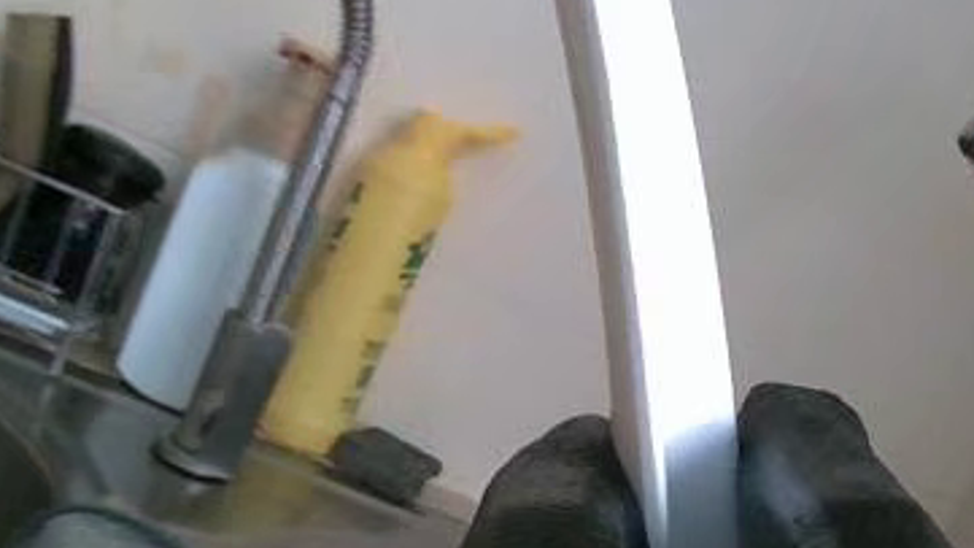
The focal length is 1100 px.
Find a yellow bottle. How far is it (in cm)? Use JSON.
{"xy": [400, 198], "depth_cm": 55.4}
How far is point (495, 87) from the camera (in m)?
0.591
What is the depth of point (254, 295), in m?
0.478
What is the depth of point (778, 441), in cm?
8.6
